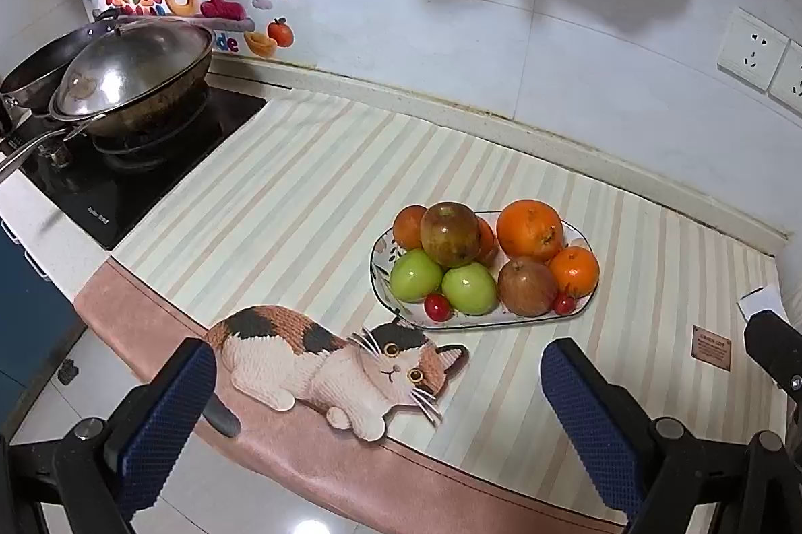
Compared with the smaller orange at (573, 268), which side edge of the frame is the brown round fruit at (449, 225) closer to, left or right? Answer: left
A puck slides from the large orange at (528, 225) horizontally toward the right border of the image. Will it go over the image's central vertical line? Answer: no
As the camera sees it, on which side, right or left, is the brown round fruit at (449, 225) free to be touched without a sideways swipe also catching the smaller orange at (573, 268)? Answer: left
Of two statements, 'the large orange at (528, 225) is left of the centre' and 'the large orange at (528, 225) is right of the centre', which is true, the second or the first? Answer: the second
